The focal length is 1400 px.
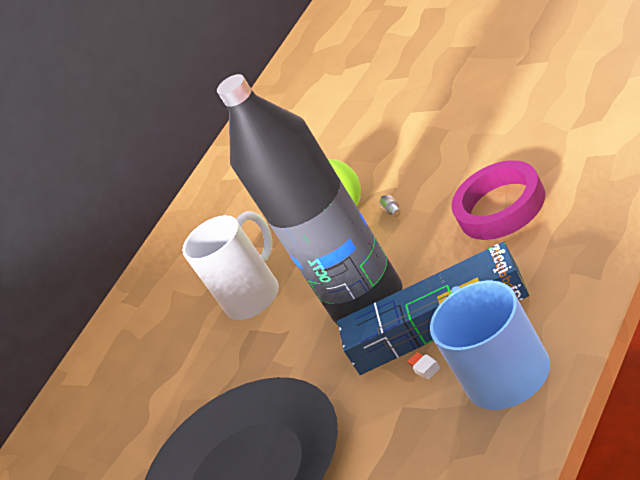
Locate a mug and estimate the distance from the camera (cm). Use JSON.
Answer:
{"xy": [233, 264], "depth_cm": 158.3}

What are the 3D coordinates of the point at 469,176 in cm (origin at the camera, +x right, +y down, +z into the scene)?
(17.4, -7.4, 162.8)

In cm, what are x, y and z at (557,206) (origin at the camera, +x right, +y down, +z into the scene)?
(25.7, -3.6, 151.3)

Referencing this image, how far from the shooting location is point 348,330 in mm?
1459

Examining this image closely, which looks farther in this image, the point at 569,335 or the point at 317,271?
the point at 317,271

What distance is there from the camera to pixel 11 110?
6.014ft

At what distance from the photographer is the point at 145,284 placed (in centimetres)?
178.3

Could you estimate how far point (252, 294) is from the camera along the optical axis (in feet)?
5.280

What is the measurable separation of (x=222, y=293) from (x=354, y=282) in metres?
0.194

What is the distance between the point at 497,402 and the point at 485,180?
337 mm

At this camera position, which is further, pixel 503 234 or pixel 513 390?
pixel 503 234

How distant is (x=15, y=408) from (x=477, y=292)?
75.0 centimetres

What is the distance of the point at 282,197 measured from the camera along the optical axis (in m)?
1.410

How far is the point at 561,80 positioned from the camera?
5.522ft

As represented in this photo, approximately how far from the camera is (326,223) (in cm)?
143.6

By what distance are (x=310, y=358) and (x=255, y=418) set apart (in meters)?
0.093

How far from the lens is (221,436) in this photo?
1.485 meters

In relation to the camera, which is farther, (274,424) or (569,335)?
(274,424)
